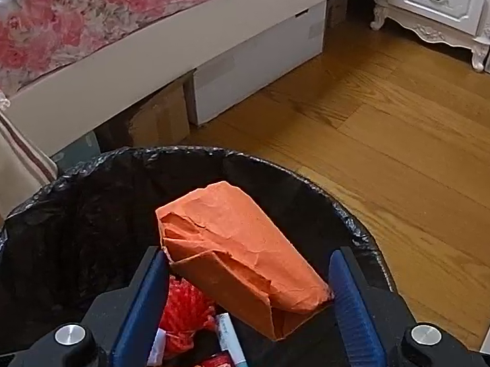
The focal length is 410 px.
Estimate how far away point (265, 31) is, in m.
1.208
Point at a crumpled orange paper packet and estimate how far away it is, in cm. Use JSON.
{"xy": [243, 253], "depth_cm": 10.9}
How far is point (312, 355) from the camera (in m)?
0.238
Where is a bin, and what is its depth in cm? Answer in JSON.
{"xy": [39, 233], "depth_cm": 26.8}
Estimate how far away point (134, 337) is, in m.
0.082
